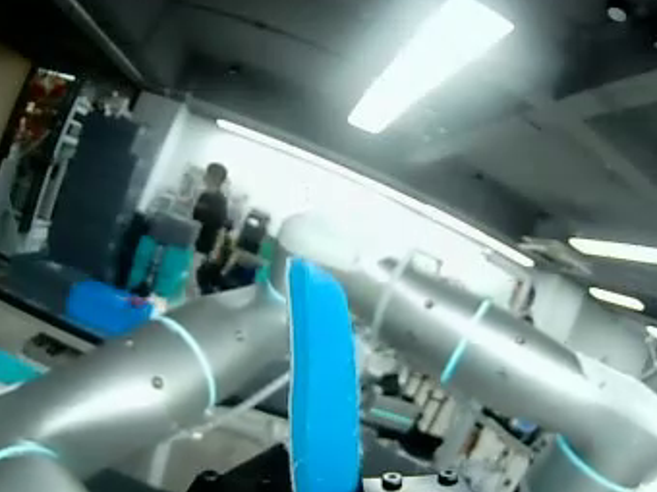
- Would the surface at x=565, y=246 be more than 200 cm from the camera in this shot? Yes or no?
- Yes.
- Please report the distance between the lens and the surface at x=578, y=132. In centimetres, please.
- 256.3 cm.
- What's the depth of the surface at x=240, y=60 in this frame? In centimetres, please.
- 431.6 cm.
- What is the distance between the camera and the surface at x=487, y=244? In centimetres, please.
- 512.0 cm.
